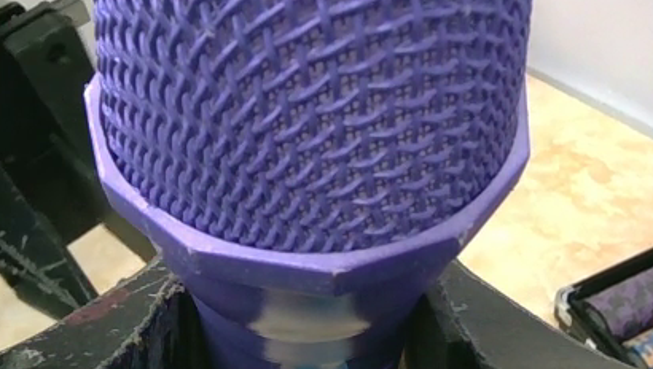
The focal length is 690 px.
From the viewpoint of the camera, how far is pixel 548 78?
32.50 inches

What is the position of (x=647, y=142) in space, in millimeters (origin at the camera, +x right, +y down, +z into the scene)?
(332, -44, 707)

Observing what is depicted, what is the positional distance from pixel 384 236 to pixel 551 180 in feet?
2.14

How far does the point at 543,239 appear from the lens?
62.8 centimetres

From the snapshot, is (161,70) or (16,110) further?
(16,110)

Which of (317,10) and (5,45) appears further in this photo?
(5,45)

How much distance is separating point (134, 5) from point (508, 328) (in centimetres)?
6.0

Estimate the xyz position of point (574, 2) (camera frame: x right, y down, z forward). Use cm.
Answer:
(27.7, -20.4, 75.5)

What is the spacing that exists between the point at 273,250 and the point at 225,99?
15 millimetres

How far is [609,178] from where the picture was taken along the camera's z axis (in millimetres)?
675

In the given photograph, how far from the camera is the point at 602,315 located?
509 mm

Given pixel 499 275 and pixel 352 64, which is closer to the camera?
pixel 352 64

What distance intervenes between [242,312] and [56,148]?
0.20 metres

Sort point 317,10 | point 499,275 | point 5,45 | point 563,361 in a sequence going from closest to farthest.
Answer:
point 317,10
point 563,361
point 5,45
point 499,275

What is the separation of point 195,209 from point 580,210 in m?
0.64

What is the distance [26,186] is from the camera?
0.25 meters

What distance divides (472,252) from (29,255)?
0.46 metres

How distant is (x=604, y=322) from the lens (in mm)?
509

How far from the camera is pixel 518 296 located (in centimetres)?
58.4

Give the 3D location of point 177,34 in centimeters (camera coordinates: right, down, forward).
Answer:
(-1.2, -1.2, 5.4)

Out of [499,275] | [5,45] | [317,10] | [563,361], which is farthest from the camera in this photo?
[499,275]

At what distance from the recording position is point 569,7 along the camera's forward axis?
0.76 metres

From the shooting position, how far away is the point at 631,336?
1.662 feet
